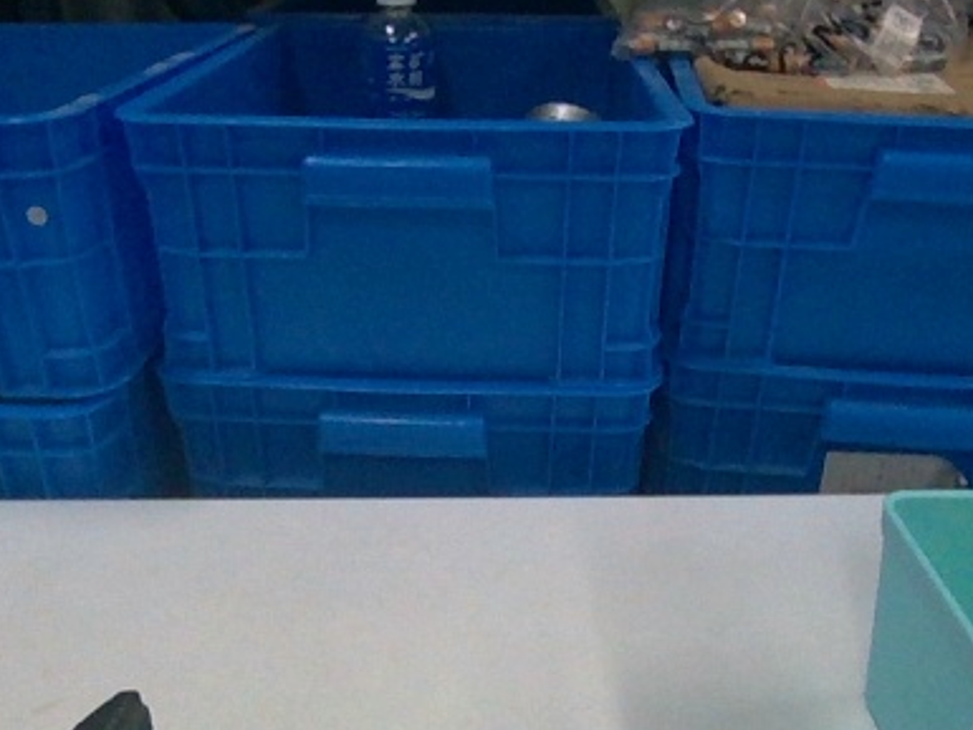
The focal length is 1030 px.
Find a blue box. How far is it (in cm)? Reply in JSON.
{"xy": [471, 246], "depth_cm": 58.3}
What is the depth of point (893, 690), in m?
0.42
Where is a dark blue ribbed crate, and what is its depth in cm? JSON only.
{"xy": [734, 430], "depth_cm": 68.2}
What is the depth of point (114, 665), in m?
0.48
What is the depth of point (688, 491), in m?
0.71
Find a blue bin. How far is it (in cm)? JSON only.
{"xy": [261, 435], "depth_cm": 65.3}
